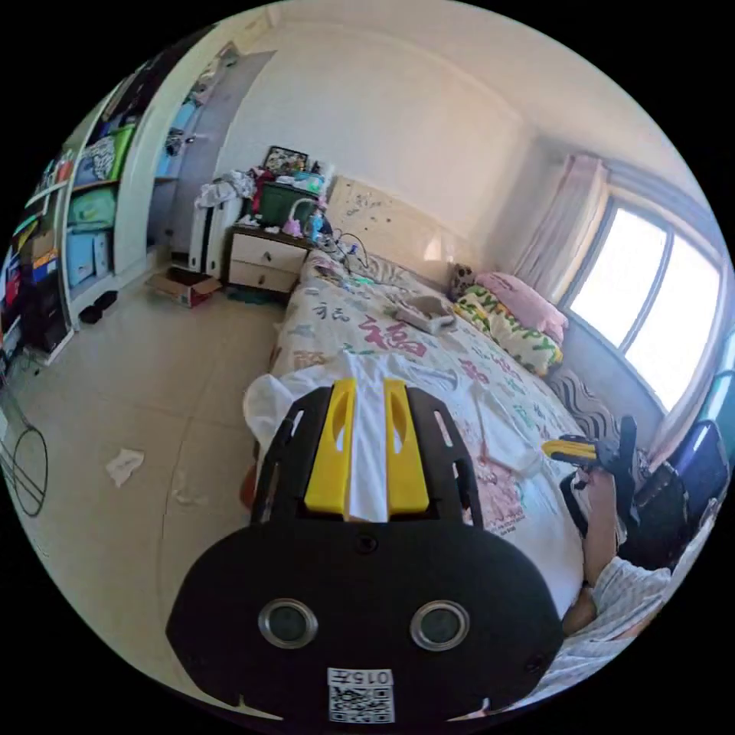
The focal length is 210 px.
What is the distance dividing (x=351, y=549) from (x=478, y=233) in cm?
288.7

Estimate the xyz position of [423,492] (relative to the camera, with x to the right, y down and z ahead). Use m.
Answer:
(0.017, 0.039, 0.063)

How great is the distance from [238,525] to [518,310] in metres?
2.22

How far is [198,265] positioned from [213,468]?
1.55 m

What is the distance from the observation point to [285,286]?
1.50 metres

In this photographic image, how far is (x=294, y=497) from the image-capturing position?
0.06 m

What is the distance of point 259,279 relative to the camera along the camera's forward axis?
4.591 feet

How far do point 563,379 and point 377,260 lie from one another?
1.77 metres

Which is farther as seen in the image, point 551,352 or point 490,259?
point 490,259

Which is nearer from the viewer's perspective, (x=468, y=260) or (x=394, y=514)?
(x=394, y=514)

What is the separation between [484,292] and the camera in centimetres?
179.6

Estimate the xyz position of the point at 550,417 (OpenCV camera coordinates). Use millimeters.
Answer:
(866, 213, 811)

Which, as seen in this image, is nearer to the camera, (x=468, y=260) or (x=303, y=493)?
(x=303, y=493)

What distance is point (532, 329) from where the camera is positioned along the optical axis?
1.42m

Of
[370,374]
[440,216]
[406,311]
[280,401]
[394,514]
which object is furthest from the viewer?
[440,216]

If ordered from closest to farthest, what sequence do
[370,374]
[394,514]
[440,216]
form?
1. [394,514]
2. [370,374]
3. [440,216]

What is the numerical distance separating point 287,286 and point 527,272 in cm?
242.0

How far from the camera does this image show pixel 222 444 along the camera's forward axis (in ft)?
2.26

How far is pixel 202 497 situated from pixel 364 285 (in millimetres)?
1234

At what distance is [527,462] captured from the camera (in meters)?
0.47

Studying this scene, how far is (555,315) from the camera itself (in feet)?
4.56

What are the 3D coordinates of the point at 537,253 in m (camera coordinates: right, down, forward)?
(1.808, -1.318, 1.694)

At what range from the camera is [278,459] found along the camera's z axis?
0.07 metres
